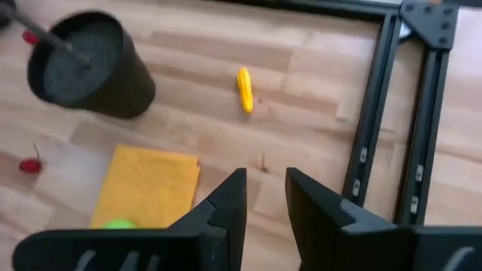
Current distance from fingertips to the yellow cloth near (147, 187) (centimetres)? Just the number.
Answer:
24.0
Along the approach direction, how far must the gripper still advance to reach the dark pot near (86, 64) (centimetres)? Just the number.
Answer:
19.2
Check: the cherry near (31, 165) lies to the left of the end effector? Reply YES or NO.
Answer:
YES
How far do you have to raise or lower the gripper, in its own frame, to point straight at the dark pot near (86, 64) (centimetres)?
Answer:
3.6 up
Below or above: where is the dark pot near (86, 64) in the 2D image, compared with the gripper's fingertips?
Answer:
above
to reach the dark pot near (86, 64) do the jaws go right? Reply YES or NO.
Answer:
NO
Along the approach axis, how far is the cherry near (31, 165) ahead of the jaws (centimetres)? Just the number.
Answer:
20.5
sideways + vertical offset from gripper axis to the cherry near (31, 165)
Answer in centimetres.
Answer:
31.2 left; 10.1 down
